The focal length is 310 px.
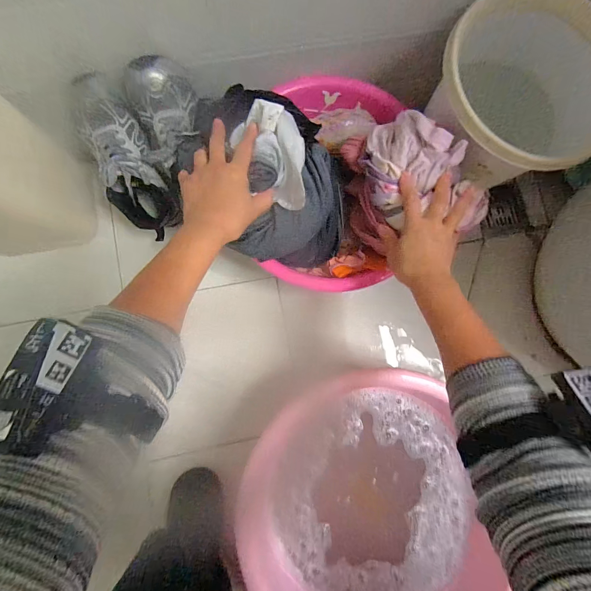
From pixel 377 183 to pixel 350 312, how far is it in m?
0.245

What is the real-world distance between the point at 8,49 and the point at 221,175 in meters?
0.353

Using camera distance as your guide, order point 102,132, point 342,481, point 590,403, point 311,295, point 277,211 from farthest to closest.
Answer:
point 311,295
point 342,481
point 102,132
point 277,211
point 590,403

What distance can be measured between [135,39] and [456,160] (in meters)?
0.473

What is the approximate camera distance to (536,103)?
496 millimetres

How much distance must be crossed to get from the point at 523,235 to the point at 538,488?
61.7cm

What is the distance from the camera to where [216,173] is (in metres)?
0.360

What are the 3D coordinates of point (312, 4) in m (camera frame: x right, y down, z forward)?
(0.027, -0.459, 0.482)

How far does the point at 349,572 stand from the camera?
19.54 inches

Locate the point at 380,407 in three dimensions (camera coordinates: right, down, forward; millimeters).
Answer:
(148, 195, 529)

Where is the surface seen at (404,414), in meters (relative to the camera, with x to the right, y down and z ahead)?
(0.190, 0.206, 0.528)

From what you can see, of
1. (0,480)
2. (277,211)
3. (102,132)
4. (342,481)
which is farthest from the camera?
(342,481)

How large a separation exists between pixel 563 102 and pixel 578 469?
534 mm

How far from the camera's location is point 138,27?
0.413m

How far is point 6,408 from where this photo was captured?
0.514 feet

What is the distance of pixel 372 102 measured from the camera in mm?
533

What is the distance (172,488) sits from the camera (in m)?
0.552

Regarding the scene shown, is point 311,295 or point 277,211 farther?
point 311,295

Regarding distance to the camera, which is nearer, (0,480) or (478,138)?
(0,480)

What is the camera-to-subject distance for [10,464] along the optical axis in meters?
0.168

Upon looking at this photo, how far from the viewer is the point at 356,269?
492 mm

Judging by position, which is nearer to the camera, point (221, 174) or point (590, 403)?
point (590, 403)

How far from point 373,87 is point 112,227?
21.66 inches
